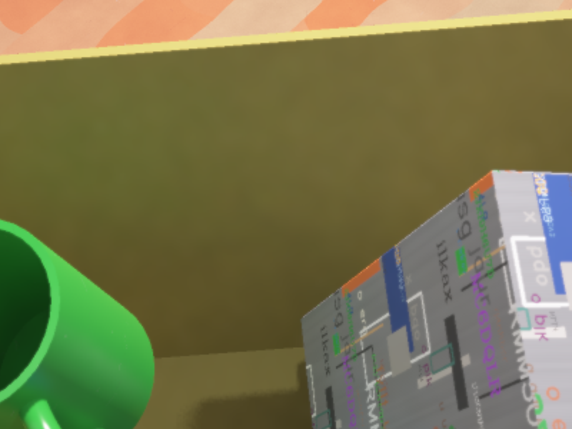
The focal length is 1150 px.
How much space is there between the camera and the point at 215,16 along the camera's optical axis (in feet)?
2.468

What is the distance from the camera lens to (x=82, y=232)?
50.5 cm

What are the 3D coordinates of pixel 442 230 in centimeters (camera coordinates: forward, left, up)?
(35.4, -4.8, -0.5)

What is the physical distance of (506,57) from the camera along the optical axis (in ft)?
1.433

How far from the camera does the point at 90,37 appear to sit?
74.5 centimetres

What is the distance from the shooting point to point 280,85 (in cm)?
44.0

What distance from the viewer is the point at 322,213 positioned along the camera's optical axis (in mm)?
506

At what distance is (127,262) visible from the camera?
525 millimetres

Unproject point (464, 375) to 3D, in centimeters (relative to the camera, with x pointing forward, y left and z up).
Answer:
(34.0, -5.2, -4.7)

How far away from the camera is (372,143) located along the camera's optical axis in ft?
1.545

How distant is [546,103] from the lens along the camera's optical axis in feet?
1.505
